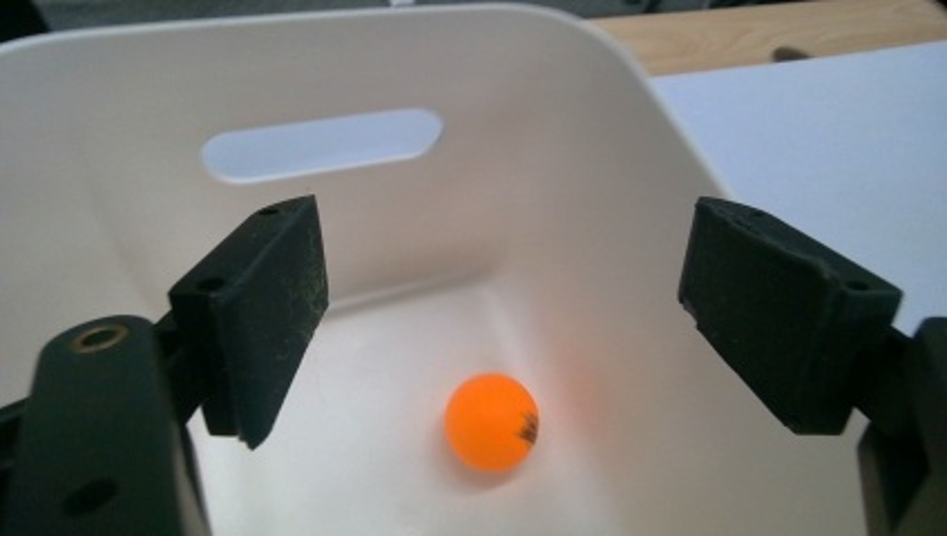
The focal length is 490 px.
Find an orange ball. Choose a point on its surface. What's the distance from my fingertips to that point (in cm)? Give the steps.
Where the fingertips would meet: pixel (494, 247), depth ≈ 10.8 cm
Orange ball: pixel (492, 418), depth ≈ 20.7 cm
Ahead = object depth - fingertip depth = 20.7 - 10.8 = 9.9 cm
Right of the fingertips ≈ 0.4 cm
Down from the fingertips ≈ 6.9 cm
Straight-line distance = √(ahead² + right² + down²) = √(9.9² + 0.4² + 6.9²) = 12.1 cm
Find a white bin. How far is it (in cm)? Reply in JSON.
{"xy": [508, 237], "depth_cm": 24.0}
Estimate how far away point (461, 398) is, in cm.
21.2
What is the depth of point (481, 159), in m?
0.198
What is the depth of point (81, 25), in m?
1.269
